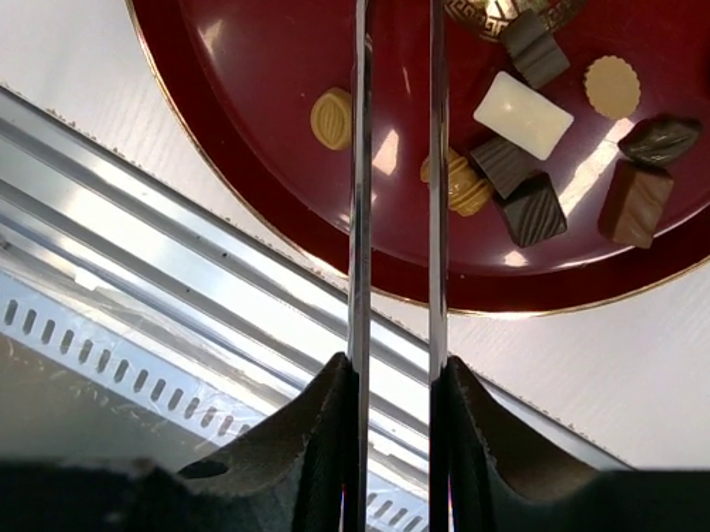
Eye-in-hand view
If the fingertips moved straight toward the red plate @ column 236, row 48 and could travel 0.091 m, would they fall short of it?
Yep
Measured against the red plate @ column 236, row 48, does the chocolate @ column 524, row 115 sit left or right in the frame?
Right
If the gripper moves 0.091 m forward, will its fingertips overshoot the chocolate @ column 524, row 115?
Nope
